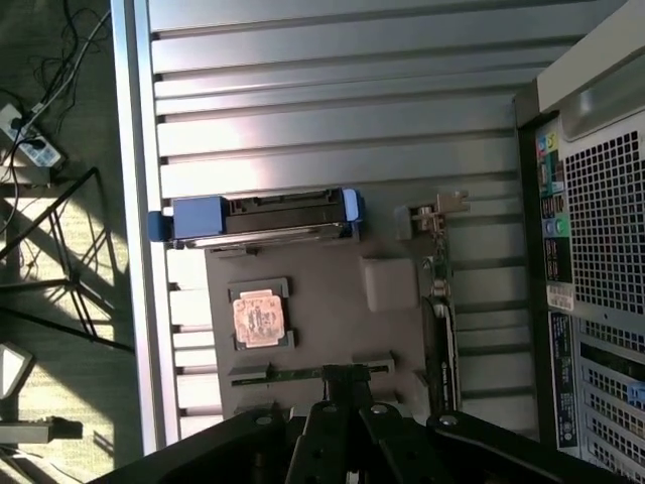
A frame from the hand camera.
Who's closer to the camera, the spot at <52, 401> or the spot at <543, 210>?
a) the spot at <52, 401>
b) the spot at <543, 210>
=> b
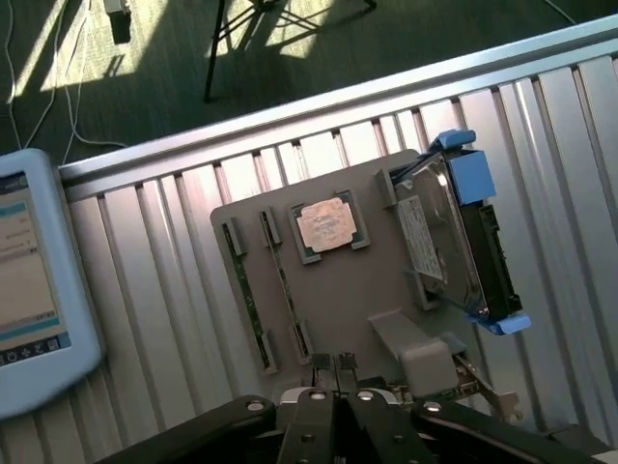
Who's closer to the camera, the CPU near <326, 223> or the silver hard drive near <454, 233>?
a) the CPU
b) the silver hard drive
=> b
